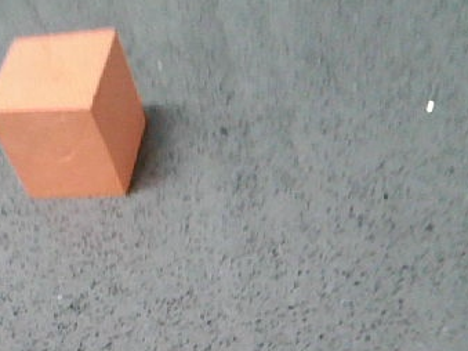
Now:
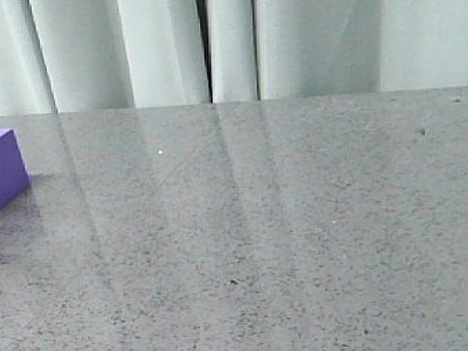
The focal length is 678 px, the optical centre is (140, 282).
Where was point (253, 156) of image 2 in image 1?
out of view
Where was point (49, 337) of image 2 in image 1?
[16, 219]
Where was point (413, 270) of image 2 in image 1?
[437, 104]
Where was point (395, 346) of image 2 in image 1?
[420, 215]
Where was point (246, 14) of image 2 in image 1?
out of view
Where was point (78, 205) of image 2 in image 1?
[22, 21]
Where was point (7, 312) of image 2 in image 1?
out of view
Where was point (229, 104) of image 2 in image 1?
out of view
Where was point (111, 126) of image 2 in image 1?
out of view
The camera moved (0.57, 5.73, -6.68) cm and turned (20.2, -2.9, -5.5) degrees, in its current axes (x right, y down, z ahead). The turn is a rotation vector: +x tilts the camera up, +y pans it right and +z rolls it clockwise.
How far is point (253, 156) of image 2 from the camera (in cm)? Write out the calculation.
Match in image 1: out of view, so can't triangulate
Depth ≈ 62.2 cm
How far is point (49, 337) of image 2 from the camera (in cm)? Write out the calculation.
Match in image 1: (16, 219)
Lens distortion: small
Without the rotation = (16, 219) rotated by (-20.2, 2.9, 5.5) degrees = (44, 451)
Parallax in y = 451 - 337 = 114 px
Pixels from centre = 451 - 282 = 169 px
Depth = (focal length · move down - pixels from centre · move ahead) / parallax = (678 · 5.73 - 169 · (-6.68)) / 114 = (3884.94 - (-1128.92)) / 114 = 5013.86 / 114 = 44.0 cm
